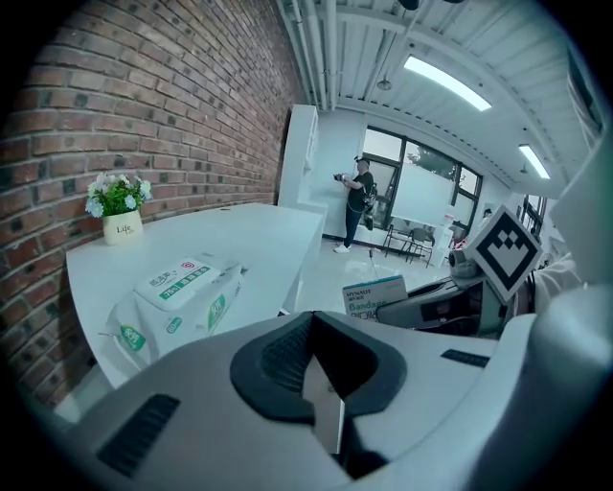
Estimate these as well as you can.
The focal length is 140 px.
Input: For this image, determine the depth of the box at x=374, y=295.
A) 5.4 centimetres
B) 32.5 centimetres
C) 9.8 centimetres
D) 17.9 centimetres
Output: D
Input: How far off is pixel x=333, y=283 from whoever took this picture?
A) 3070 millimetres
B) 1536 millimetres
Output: B
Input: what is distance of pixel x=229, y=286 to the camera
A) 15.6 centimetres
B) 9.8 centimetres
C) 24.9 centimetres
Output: A
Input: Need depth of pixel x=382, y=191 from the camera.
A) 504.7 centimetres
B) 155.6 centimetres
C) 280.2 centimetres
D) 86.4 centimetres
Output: C
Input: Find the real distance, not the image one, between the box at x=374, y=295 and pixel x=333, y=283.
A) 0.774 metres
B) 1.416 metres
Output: B
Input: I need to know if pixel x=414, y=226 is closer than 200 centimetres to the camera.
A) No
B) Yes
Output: A
